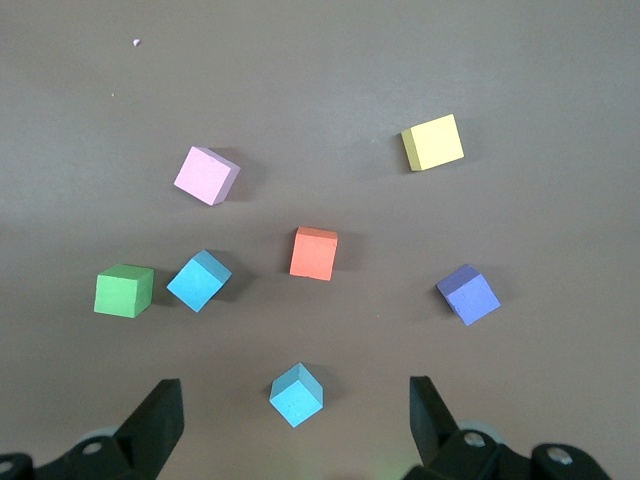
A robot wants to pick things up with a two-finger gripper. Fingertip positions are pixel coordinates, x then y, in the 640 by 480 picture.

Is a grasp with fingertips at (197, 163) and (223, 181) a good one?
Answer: No

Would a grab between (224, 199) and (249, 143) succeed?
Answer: No

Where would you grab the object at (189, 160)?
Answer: [[194, 200], [225, 150]]

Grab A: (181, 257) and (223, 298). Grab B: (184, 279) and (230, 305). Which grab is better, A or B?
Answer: A

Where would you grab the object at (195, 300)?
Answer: [[181, 262], [221, 296]]

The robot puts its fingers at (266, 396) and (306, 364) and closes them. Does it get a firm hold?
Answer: Yes

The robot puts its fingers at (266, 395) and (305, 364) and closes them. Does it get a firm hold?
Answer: Yes

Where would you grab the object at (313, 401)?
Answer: [[267, 397], [307, 364]]

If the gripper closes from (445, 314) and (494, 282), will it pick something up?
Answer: Yes

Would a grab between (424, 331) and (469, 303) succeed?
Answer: No

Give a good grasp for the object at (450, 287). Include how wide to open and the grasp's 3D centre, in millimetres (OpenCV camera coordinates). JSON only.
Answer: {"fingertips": [[442, 308], [489, 279]], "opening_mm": 82, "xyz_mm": [220, 80, 591]}

